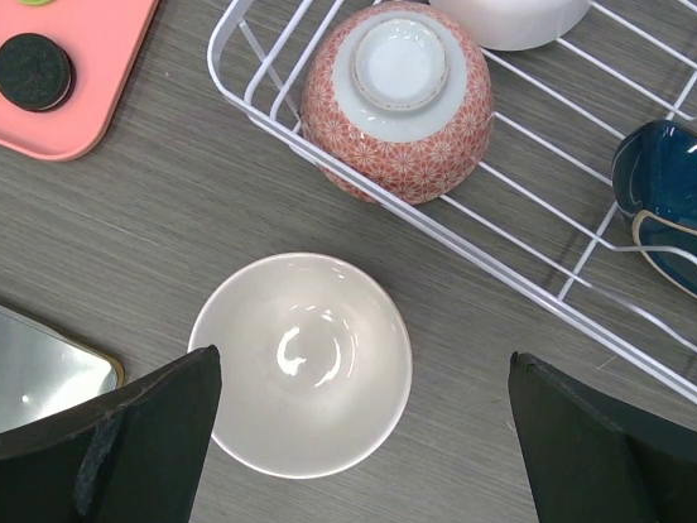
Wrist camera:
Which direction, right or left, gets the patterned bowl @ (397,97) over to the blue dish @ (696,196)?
Right

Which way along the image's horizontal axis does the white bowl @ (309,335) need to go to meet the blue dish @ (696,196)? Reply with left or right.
Right

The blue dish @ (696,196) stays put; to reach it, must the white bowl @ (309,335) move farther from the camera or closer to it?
Closer

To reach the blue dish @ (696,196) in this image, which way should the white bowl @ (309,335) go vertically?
Up

